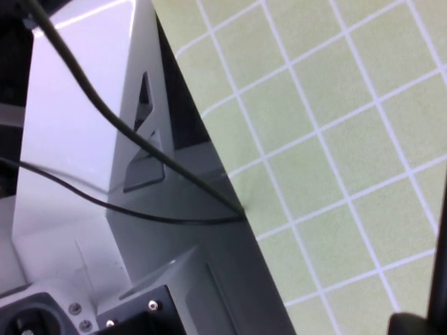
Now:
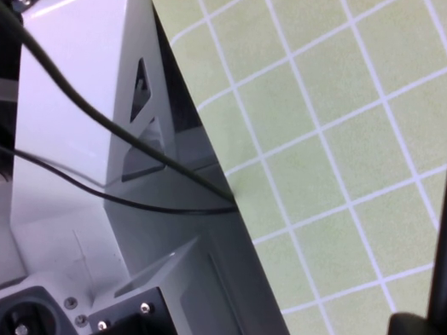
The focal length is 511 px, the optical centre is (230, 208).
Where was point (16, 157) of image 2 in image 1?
[21, 168]
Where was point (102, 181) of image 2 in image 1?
[106, 188]
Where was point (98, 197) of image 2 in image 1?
[100, 206]
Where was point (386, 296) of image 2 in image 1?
[385, 284]
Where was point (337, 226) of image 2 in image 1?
[336, 220]
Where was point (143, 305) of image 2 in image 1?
[151, 303]
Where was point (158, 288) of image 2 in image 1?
[165, 286]
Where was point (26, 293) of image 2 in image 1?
[31, 299]
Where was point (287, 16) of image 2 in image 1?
[286, 28]
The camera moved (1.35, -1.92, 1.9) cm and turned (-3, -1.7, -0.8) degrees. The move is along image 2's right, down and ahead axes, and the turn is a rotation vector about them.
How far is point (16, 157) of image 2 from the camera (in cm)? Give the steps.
In image 1: (21, 168)
Lens distortion: small
Without the rotation = (21, 168) rotated by (3, 1.7, 0.8) degrees = (38, 139)
Disparity in x = 38 - 16 = 22 px
Pixels from centre = 38 - 230 = -192 px
Depth = (focal length * move right - pixels from centre * move ahead) / disparity = (511 * 1.35 - (-192) * 1.9) / 22 = (689.85 - (-364.8)) / 22 = 1054.65 / 22 = 47.9 cm
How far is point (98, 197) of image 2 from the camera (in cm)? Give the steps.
In image 1: (100, 206)
Lens distortion: small
Without the rotation = (100, 206) rotated by (3, 1.7, 0.8) degrees = (116, 178)
Disparity in y = 178 - 197 = -19 px
Pixels from centre = 178 - 208 = -30 px
Depth = (focal length * move down - pixels from centre * move ahead) / disparity = (511 * (-1.92) - (-30) * 1.9) / (-19) = (-981.12 - (-57)) / (-19) = -924.12 / (-19) = 48.6 cm
